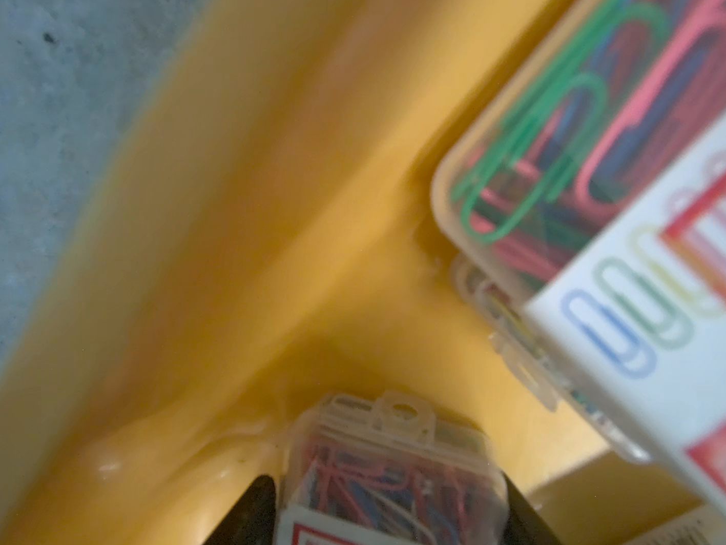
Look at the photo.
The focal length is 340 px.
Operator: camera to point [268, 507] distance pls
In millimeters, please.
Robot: around 76 mm
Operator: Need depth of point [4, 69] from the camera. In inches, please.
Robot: around 4.5 in
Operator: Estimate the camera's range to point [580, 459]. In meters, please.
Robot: around 0.087 m
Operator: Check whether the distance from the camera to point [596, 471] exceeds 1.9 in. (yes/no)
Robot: yes
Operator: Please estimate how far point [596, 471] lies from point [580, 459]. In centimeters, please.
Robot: around 0.5 cm
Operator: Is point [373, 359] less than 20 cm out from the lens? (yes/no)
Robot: yes
